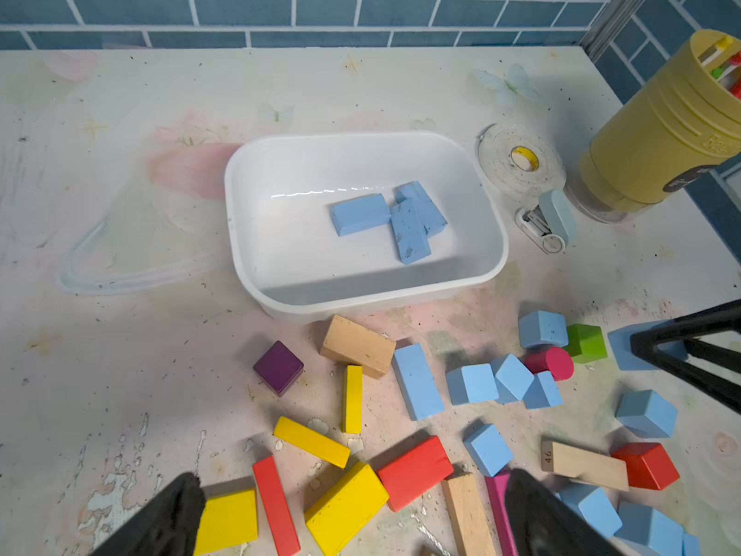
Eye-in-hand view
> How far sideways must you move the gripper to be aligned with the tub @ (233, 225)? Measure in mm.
Left 94 mm.
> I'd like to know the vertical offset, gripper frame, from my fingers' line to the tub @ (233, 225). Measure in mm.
Up 24 mm.
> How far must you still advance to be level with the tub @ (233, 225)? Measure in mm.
181 mm.
